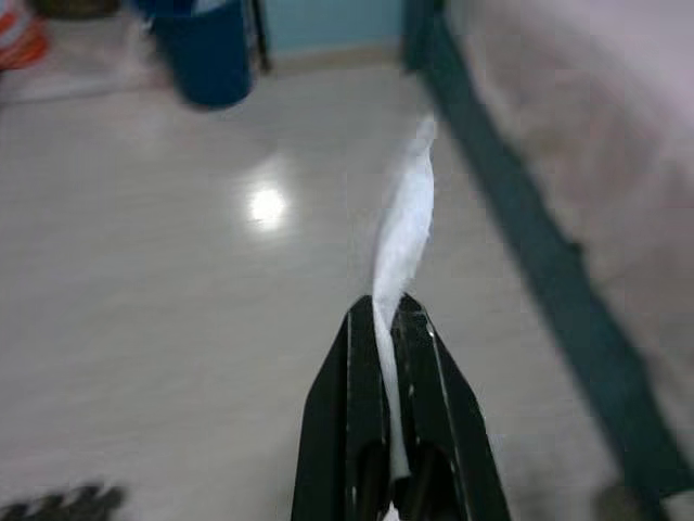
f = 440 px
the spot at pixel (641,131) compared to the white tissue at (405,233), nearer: white tissue at (405,233)
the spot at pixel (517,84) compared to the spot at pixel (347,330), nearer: spot at pixel (347,330)
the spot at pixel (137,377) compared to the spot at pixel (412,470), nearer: spot at pixel (412,470)
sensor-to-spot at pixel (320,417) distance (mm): 72
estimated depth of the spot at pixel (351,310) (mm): 89
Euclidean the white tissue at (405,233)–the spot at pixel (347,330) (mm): 23
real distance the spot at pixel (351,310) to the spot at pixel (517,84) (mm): 908
